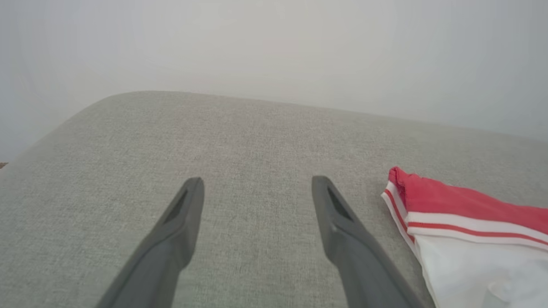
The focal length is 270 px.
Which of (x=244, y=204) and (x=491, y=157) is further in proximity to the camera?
(x=491, y=157)

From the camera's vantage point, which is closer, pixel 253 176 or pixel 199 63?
pixel 253 176

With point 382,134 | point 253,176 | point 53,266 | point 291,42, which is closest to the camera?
point 53,266

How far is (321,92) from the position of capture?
0.596m

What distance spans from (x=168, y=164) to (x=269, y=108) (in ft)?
0.589

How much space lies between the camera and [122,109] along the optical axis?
36.2 centimetres

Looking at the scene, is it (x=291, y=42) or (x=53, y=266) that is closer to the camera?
(x=53, y=266)

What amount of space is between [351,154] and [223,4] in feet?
1.312

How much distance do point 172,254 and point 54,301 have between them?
14.6 centimetres

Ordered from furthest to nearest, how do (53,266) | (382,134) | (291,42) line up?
1. (291,42)
2. (382,134)
3. (53,266)

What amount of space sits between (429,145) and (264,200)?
22.3cm

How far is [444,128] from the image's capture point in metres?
0.385

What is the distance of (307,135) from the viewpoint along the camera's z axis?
32.3 cm

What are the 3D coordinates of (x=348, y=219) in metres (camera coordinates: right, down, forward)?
(0.023, 0.020, 0.083)

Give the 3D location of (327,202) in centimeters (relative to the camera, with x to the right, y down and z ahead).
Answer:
(1.8, 1.6, 9.1)

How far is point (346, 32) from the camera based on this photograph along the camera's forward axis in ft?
1.731

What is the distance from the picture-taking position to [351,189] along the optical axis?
248 mm

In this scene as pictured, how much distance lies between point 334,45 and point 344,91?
0.331 ft

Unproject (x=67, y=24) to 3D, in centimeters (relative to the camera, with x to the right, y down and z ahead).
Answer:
(-42.8, -27.1, 53.6)

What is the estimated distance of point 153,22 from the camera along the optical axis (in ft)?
1.761

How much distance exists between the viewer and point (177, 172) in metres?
0.251

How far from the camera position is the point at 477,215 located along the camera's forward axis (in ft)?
0.645

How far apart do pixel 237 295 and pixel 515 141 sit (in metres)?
0.427
